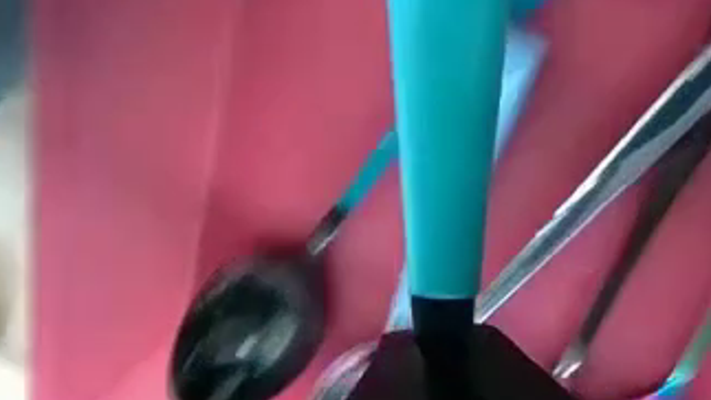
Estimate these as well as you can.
[request] camera-to-pink tray @ column 161, row 95 minus camera-to-teal-handled utensil @ column 450, row 31 in cm?
[reply] 12.8 centimetres
[request] What's the depth to the surface at column 183, row 124 in cm?
[reply] 21.6 centimetres
[request] is the camera less than 30 centimetres away from the surface at column 130, row 45
Return a boolean.
[reply] true
[request] Say the depth of the surface at column 203, row 185. (in cm)
[reply] 22.3 centimetres
[request] Report the point-to-point distance between the pink tray @ column 161, row 95 and the teal-handled utensil @ column 450, row 31. (in cm)
[reply] 14.5 centimetres
[request] Which is closest to the camera between the surface at column 212, row 82 and the surface at column 516, row 1?
[reply] the surface at column 516, row 1
[request] camera to the surface at column 538, row 220 distance pls
(in cm)
[reply] 18.7 centimetres
[request] depth from camera for the surface at column 183, row 71
(in cm)
[reply] 20.8 centimetres
